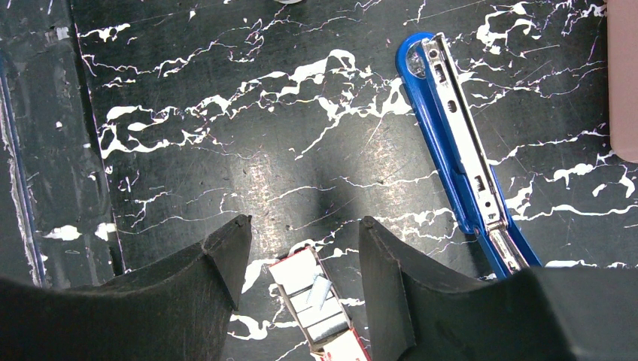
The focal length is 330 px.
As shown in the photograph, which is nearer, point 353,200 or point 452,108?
point 452,108

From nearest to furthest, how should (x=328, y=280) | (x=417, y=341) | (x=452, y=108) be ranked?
(x=417, y=341) → (x=452, y=108) → (x=328, y=280)

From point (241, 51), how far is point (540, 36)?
22.5 centimetres

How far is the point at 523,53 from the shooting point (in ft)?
0.788

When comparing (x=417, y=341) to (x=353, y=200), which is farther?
(x=353, y=200)

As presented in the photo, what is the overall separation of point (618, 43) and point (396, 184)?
0.572 feet

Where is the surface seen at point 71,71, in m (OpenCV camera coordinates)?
(-0.204, -0.093, 0.265)

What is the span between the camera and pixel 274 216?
0.257 metres

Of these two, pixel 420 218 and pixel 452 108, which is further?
pixel 420 218

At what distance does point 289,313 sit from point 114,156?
7.50 inches

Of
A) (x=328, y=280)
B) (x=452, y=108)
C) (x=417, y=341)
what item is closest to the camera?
(x=417, y=341)

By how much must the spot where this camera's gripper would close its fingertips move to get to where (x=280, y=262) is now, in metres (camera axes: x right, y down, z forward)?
(-0.022, 0.042, 0.097)

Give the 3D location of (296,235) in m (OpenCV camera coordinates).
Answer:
(-0.018, 0.041, 0.257)

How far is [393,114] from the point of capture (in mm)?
248

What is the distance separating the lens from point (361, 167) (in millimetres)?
251

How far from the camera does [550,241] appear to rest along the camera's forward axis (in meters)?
0.245

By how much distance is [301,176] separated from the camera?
0.836ft

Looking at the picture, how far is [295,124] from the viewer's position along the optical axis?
253 millimetres

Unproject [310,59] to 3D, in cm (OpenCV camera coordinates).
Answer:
(-0.7, -9.6, 25.0)

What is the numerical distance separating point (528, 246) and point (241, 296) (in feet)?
0.691

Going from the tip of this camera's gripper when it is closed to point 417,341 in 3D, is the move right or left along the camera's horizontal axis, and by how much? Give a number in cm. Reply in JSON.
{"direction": "right", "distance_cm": 2.7}

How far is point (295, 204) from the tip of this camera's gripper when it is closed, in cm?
10.7

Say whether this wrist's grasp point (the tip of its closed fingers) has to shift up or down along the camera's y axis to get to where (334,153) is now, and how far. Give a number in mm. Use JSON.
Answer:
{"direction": "up", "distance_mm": 41}

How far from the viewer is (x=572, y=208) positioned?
24.2 cm

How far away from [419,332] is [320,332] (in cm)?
21.0

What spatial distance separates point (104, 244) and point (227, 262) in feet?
0.720

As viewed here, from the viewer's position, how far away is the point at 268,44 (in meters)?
0.252
